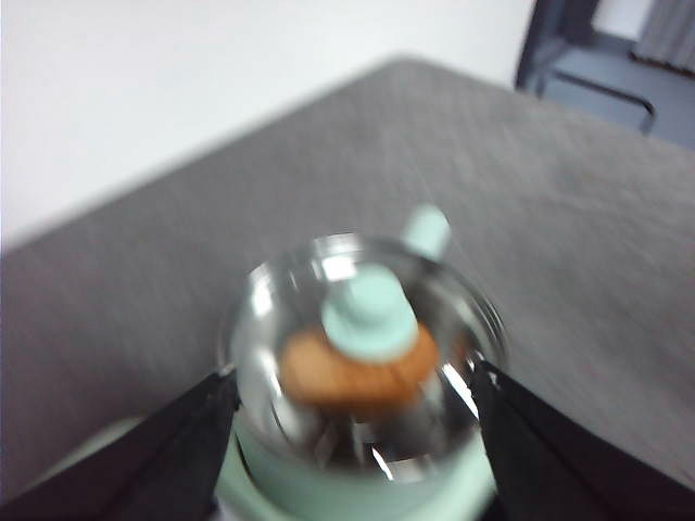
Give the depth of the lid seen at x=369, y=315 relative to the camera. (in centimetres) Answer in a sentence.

The lid seen at x=369, y=315 is at a depth of 23.8 cm.

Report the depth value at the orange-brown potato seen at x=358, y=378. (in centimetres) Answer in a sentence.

From the lens, the orange-brown potato seen at x=358, y=378 is about 26.3 cm away.

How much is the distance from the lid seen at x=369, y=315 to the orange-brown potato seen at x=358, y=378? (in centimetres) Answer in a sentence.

Taking depth into account, the lid seen at x=369, y=315 and the orange-brown potato seen at x=358, y=378 are 4.4 cm apart.

